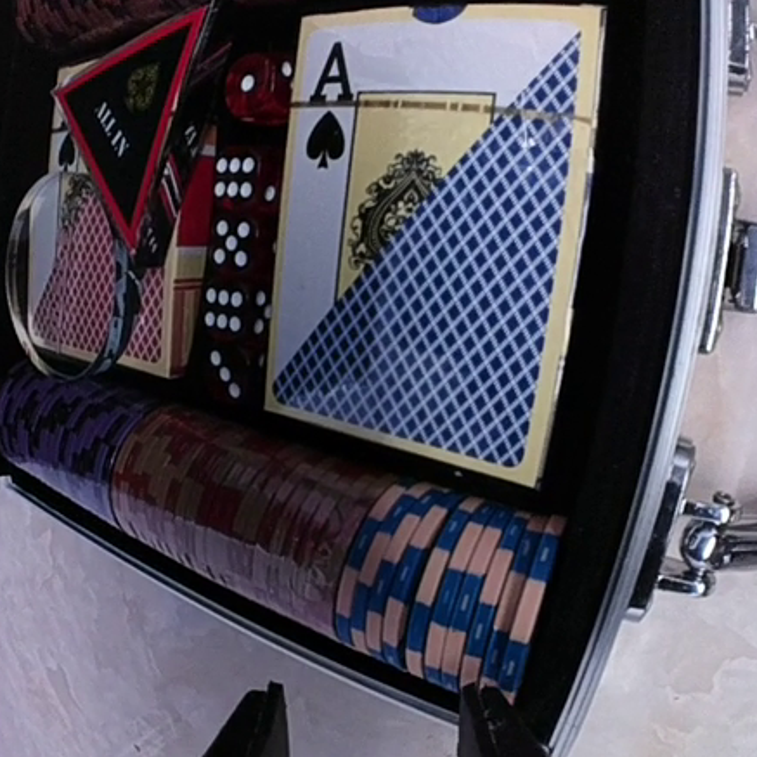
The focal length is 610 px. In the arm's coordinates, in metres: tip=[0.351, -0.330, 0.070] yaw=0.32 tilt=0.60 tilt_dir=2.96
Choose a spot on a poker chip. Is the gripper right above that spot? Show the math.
Poker chip: pixel (437, 504)
Spot straight below the gripper: (418, 664)
Offset right in the image: about -0.003 m
Offset up in the image: about 0.027 m
Image right, in the arm's axes = (cos(yaw), sin(yaw)) = (cos(0.32), sin(0.32)) = (0.949, 0.315)
Image up, in the arm's axes = (-sin(yaw), cos(yaw)) = (-0.315, 0.949)
Move = offset right * image right + offset up * image up = -0.003 * (0.949, 0.315) + 0.027 * (-0.315, 0.949) = (-0.011, 0.025) m
Target = tip + move = (0.351, -0.330) + (-0.011, 0.025) = (0.340, -0.305) m
Length of the move = sqrt((-0.011)^2 + 0.025^2) = 0.027 m
Lined up (within 0.02 m)? 0.027 >= 0.02, so no
